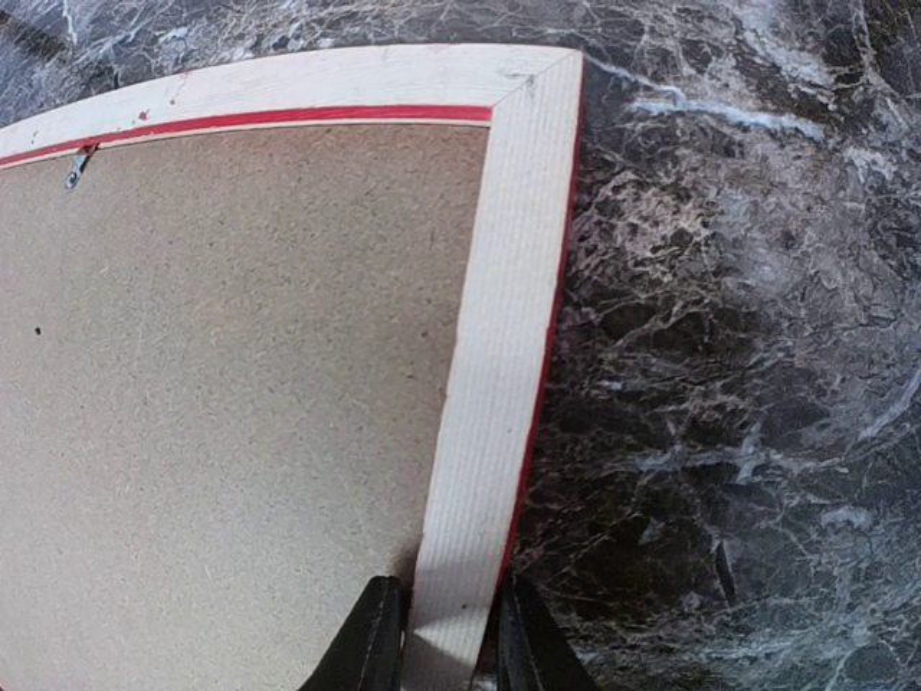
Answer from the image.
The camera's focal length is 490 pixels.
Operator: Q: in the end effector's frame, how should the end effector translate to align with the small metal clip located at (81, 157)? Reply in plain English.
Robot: Correction is 127mm left and 90mm up.
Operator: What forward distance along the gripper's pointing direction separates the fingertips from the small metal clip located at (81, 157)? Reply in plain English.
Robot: 82mm.
